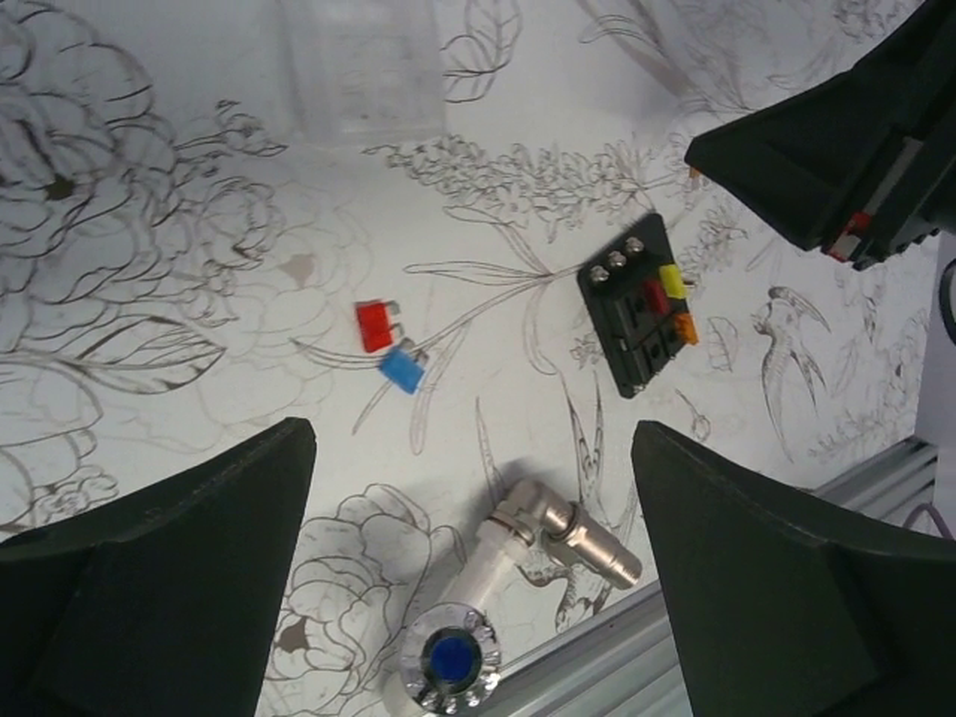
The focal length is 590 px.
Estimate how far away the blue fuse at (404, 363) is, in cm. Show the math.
Real span ≈ 1.9 cm
Endpoints: (388, 351), (422, 378)
Span in the image = √((422 - 388)² + (378 - 351)²) = 43 px
Distance = focal length × real span / span in the image = 590 × 1.9 / 43 = 26.1 cm
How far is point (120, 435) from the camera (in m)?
0.198
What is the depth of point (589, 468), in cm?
33.6
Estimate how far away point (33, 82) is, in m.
0.170
